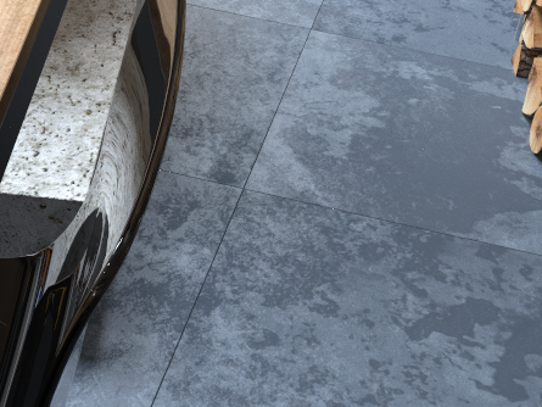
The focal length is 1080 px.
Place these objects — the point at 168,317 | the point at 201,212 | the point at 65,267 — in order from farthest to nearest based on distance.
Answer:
the point at 201,212 → the point at 168,317 → the point at 65,267

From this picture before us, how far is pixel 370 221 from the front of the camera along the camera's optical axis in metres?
2.03

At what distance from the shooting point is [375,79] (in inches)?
97.2

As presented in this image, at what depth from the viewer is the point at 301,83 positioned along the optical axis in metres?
2.42

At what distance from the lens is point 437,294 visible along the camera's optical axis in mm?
1885

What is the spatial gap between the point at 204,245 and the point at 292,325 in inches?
9.7

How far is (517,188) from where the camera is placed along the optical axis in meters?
2.18

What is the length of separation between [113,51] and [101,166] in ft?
3.08

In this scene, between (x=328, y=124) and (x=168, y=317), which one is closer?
(x=168, y=317)

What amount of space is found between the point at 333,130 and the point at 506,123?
396 millimetres

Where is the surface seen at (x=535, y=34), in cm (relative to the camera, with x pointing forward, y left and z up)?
(246, -59, 38)

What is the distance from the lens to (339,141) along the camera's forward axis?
224 cm

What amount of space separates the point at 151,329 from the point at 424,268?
519 mm

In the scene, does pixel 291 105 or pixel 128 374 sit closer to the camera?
pixel 128 374

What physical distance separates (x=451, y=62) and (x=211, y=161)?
2.44 feet

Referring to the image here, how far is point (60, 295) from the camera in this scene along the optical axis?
1057 mm

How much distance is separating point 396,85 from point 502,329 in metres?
0.80

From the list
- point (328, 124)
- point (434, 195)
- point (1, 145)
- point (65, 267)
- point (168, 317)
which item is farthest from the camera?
point (328, 124)

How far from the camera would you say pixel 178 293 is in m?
1.81

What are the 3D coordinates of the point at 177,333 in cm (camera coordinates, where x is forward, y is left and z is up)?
(173, 15, -21)

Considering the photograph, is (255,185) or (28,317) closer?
(28,317)

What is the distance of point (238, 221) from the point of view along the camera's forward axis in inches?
78.2

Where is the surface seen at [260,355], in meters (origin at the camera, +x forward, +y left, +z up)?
(1.71, 0.02, -0.24)
